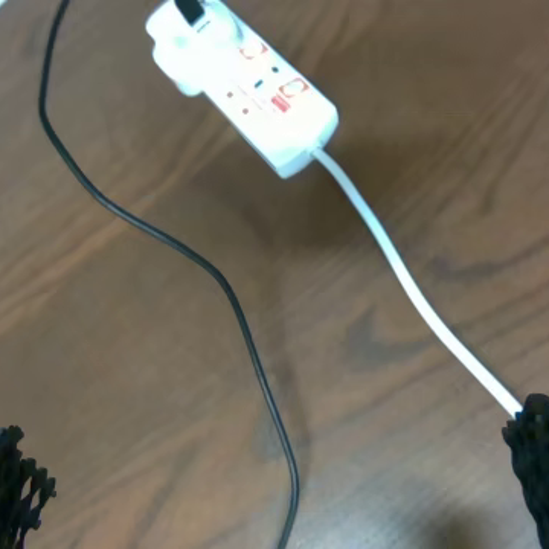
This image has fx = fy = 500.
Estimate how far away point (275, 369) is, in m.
0.357
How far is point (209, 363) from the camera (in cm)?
37.3
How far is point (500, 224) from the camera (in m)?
0.331
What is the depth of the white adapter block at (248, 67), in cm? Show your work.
Actual size ≈ 6.4 cm
Endpoints: (216, 104), (268, 46)
Size in pixels = √((268 − 216)² + (104 − 46)²) = 78 px
Distance = focal length × actual size / size in pixels = 500 × 6.4 / 78 = 41.0 cm
